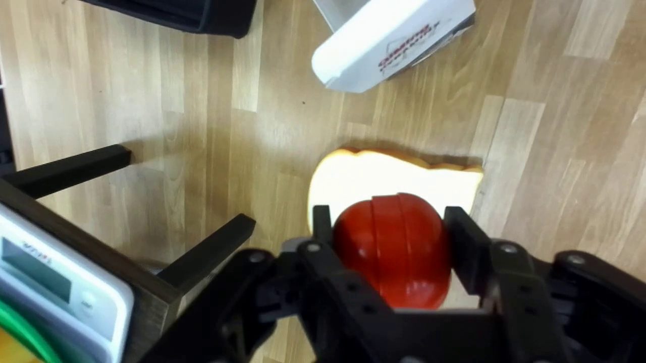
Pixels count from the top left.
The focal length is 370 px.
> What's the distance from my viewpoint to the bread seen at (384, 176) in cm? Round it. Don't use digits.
Twenty-nine centimetres
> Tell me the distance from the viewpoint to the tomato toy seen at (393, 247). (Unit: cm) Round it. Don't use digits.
Fourteen centimetres
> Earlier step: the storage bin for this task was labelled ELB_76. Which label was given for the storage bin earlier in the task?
The storage bin was labelled ELB_76.
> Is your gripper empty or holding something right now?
Holding something
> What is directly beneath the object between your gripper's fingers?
A slice of bread
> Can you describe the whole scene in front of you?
My black gripper is holding a round, shiny red object above a pale bread slice on a light wood-patterned surface. A white carton with red printing and part of a black container are near the top. On the left there is a white device with a small display, next to a dark structure with black legs, and something green is partly visible at the lower corner.
